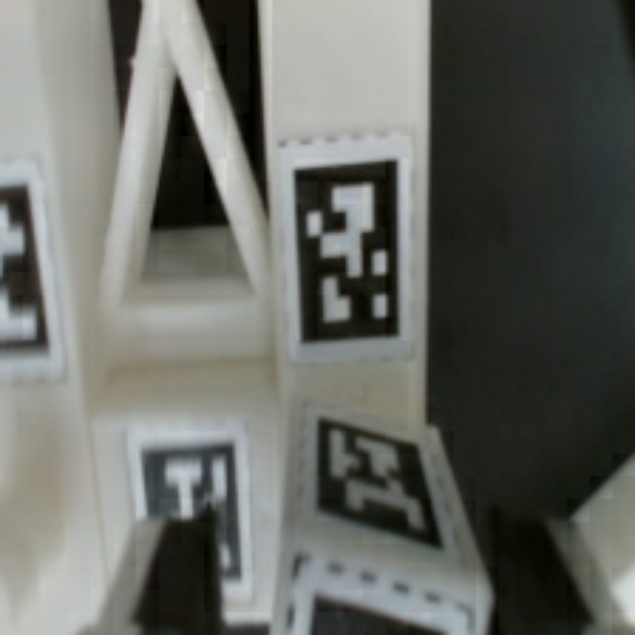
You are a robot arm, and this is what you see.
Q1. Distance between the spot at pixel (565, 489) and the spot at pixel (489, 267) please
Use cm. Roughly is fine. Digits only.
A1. 7

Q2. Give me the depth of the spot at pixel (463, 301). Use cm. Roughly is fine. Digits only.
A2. 18

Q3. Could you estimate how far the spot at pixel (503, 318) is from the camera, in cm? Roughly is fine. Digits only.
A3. 18

